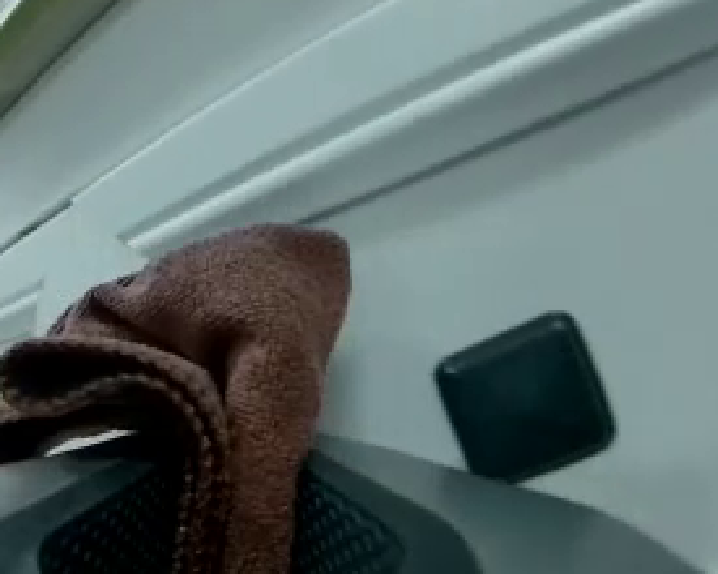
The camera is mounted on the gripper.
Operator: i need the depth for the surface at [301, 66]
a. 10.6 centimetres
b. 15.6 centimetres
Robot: a.
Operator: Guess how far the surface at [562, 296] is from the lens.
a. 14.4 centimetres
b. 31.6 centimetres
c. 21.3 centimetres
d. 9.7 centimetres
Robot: d.
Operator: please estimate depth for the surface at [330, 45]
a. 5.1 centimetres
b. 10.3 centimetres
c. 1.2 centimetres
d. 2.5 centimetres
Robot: b.
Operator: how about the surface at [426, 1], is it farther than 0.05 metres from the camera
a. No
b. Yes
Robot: b.
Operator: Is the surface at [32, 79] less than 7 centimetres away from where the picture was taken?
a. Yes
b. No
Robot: b.
